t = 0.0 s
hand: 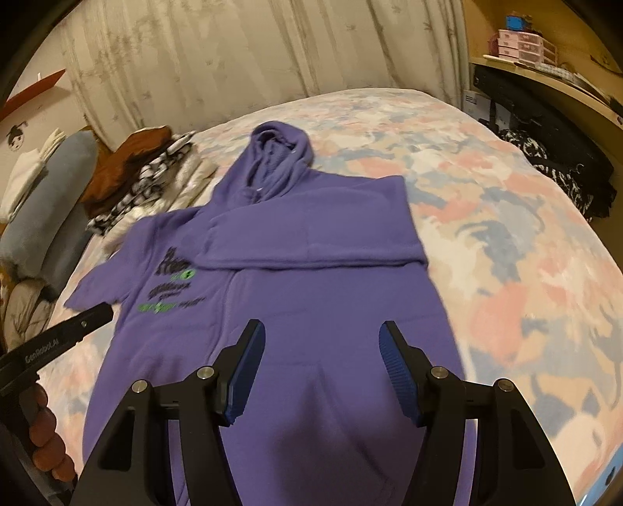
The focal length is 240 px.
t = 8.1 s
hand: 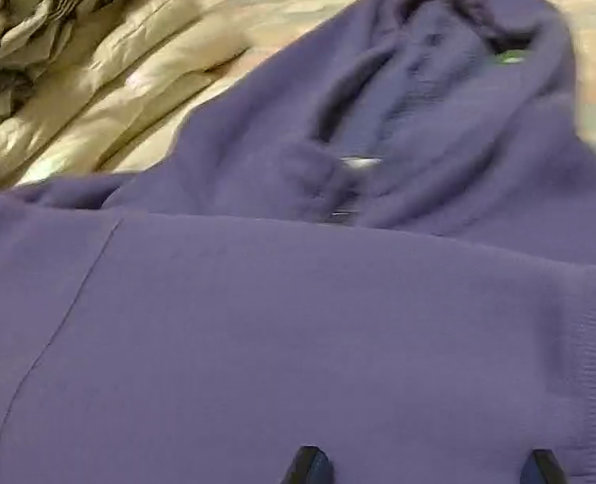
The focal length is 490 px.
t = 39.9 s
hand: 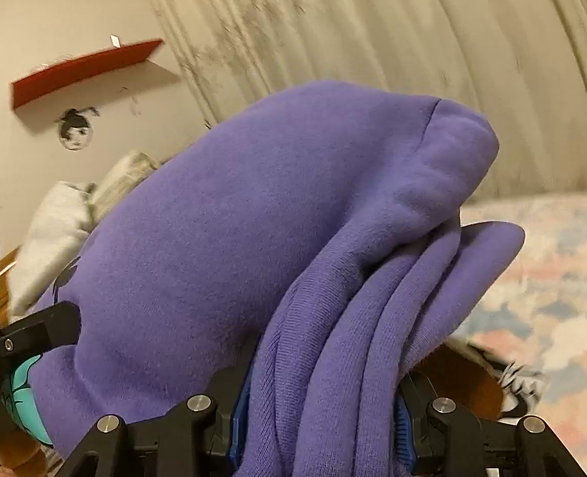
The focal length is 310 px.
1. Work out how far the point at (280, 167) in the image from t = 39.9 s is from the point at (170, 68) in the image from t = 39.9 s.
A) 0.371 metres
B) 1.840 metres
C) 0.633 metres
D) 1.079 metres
B) 1.840 metres
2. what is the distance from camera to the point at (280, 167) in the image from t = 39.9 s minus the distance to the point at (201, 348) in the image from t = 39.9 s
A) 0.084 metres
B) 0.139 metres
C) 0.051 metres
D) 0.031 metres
D) 0.031 metres
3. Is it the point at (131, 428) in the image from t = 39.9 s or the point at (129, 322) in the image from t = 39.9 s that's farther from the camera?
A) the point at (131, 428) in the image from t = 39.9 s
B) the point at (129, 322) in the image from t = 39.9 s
B) the point at (129, 322) in the image from t = 39.9 s
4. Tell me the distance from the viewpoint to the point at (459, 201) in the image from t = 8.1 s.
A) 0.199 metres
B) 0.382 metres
A) 0.199 metres
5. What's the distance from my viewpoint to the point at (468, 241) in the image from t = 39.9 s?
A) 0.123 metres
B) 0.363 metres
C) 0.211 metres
A) 0.123 metres
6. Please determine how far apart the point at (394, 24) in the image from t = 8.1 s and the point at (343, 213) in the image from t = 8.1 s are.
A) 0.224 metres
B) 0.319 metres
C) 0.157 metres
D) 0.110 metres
C) 0.157 metres
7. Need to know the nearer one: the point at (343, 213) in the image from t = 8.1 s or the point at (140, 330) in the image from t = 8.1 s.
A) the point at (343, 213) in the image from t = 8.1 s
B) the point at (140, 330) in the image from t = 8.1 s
B) the point at (140, 330) in the image from t = 8.1 s
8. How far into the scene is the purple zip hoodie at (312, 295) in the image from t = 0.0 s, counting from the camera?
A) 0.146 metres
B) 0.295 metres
B) 0.295 metres
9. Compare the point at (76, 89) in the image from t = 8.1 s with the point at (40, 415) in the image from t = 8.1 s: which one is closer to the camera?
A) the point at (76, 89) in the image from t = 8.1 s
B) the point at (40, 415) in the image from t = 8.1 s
B) the point at (40, 415) in the image from t = 8.1 s
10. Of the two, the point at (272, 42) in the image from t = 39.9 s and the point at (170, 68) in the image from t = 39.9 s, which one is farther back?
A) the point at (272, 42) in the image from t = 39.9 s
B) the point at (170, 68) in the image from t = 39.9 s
B) the point at (170, 68) in the image from t = 39.9 s
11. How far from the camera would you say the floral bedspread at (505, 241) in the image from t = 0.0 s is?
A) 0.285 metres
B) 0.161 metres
A) 0.285 metres
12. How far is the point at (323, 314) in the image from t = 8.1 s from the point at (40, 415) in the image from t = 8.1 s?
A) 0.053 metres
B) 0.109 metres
B) 0.109 metres
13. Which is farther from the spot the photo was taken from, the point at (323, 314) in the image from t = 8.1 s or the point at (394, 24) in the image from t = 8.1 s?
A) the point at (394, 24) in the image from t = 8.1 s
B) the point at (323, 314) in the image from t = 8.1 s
A) the point at (394, 24) in the image from t = 8.1 s
